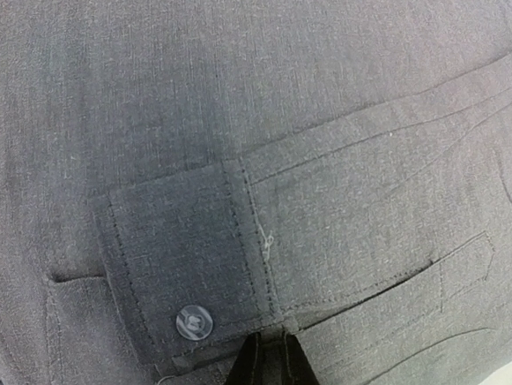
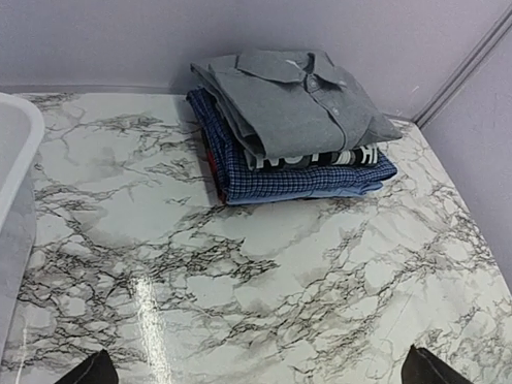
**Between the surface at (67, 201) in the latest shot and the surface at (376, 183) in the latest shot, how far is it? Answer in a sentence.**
In the real scene, the surface at (376, 183) in the latest shot and the surface at (67, 201) in the latest shot are separated by 45.6 cm, point to point.

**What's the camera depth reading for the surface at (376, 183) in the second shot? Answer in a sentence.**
Along the camera's viewing axis, the surface at (376, 183) in the second shot is 54.2 cm out.

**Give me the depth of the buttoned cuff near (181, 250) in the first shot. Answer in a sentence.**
The buttoned cuff near (181, 250) in the first shot appears at a camera distance of 9.1 cm.

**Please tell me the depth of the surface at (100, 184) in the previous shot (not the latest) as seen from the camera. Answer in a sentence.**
The distance from the camera to the surface at (100, 184) in the previous shot (not the latest) is 9.1 cm.

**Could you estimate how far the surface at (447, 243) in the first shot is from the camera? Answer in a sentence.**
In camera coordinates, the surface at (447, 243) in the first shot has a depth of 10.1 cm.

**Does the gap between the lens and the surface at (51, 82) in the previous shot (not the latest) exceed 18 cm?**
no

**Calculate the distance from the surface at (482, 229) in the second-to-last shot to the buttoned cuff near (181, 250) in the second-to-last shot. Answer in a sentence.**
The distance of the surface at (482, 229) in the second-to-last shot from the buttoned cuff near (181, 250) in the second-to-last shot is about 12.3 cm.

